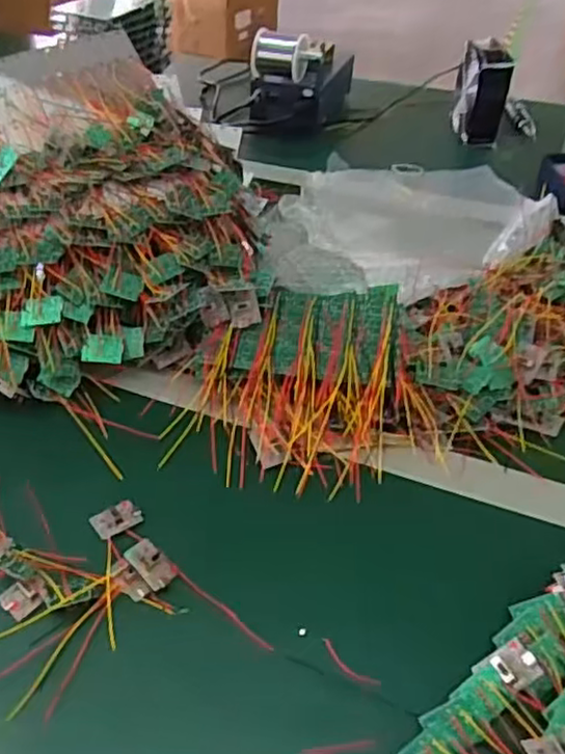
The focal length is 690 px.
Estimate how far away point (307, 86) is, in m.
1.02
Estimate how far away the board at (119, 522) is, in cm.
53.9
